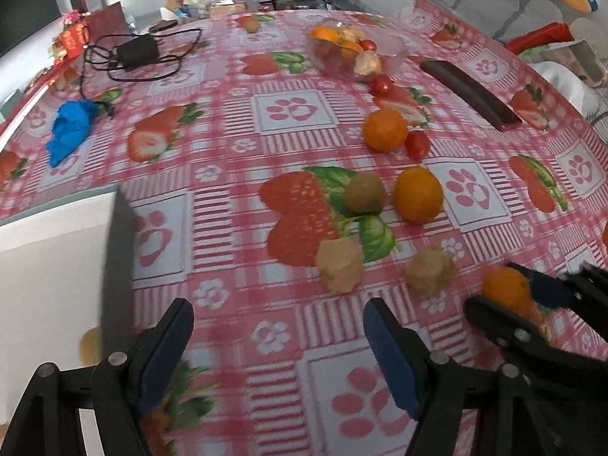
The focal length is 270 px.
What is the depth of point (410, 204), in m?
0.155
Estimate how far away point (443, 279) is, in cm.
12.8
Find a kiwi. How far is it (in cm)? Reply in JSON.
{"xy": [364, 193], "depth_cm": 16.2}
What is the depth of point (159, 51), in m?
0.383
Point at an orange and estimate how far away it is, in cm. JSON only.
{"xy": [419, 191], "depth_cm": 15.0}
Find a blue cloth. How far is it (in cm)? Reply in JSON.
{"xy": [70, 129], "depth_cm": 24.7}
